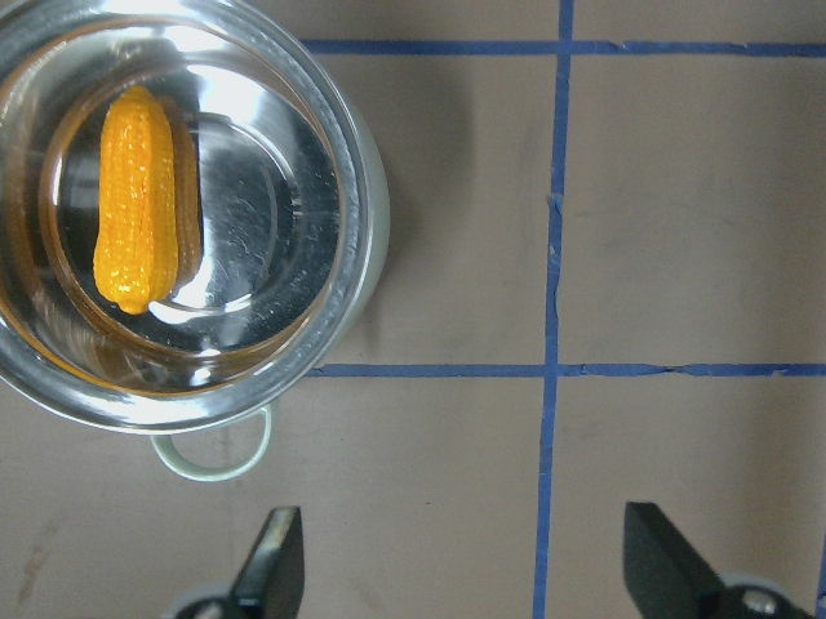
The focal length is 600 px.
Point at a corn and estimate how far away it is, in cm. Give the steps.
Pixel: (136, 250)
Opposite edges: (135, 87), (135, 314)
Size in the image = 314 − 87 = 227 px
Real size ≈ 13.6 cm
Depth = focal length × real size / size in the image = 600 × 13.6 / 227 = 35.9 cm
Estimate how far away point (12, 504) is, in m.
0.47
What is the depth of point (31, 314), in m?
0.34
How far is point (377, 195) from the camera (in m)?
0.33
